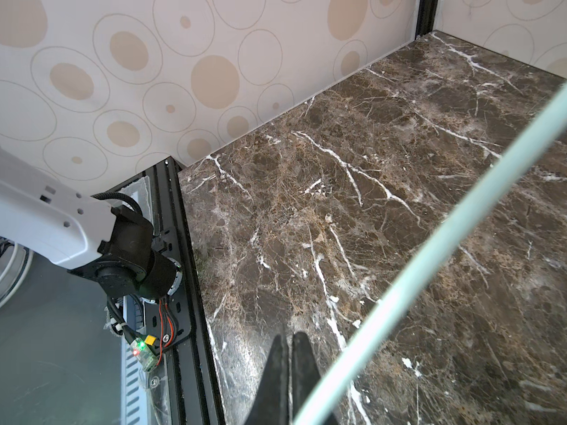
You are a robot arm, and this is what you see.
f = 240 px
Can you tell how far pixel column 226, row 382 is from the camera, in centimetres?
The camera is 30.7 centimetres from pixel column 226, row 382.

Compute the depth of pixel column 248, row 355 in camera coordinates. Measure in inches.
Close to 12.4 inches.

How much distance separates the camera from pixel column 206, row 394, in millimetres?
I'd estimate 308 millimetres.

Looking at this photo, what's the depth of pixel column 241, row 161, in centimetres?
Maybe 51.5 centimetres.

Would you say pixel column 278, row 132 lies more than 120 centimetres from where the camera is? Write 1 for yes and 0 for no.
0

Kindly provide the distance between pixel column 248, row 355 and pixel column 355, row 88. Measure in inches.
About 21.0 inches.

